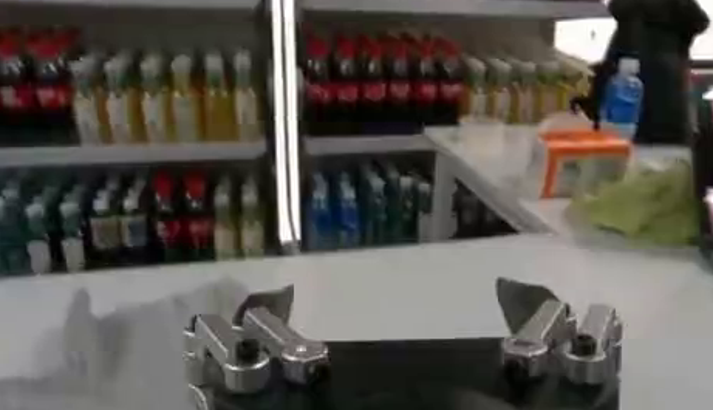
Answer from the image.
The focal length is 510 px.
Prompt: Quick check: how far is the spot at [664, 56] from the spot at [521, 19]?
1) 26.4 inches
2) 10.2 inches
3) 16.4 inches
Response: 1

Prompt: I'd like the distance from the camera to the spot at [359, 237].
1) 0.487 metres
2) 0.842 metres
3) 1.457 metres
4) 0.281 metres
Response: 3

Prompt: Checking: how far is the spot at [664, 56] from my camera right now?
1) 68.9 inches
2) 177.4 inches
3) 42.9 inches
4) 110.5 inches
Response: 3

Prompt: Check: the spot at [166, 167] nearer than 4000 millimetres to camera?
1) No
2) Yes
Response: 2

